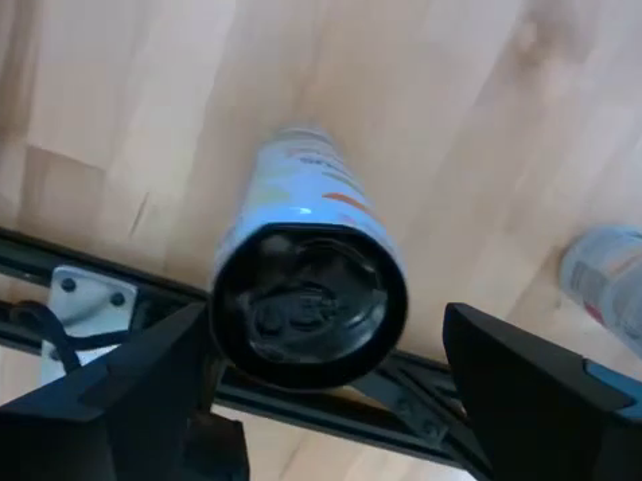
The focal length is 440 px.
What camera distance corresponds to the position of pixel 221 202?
26.9cm

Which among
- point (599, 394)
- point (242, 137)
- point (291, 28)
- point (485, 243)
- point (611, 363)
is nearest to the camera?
point (599, 394)

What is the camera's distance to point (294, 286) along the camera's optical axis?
11.1 centimetres

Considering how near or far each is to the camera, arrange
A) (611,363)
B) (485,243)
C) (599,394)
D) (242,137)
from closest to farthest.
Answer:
(599,394) → (242,137) → (485,243) → (611,363)

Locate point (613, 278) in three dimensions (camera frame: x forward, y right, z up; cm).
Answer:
(25.5, 16.1, -2.1)

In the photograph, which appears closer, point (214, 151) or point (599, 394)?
point (599, 394)

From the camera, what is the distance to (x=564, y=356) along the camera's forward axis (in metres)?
0.077

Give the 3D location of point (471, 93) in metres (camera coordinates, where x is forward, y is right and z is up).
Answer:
(0.260, 0.086, 0.085)

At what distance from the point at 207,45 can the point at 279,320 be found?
0.600 ft

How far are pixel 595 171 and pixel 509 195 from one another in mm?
54

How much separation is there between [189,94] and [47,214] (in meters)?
0.120

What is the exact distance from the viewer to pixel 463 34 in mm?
246

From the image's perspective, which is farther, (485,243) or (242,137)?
(485,243)

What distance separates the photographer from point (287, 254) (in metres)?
0.109

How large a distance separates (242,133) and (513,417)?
21.4 centimetres

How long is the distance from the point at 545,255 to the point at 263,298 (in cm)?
25.6

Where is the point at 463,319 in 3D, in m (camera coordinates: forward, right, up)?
(0.096, 0.030, -0.017)

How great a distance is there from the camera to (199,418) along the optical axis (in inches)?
7.38

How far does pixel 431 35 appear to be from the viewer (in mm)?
245

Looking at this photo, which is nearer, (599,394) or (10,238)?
(599,394)

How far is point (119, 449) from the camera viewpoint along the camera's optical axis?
0.059m

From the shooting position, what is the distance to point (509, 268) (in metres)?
0.308

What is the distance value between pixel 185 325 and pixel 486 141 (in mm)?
237
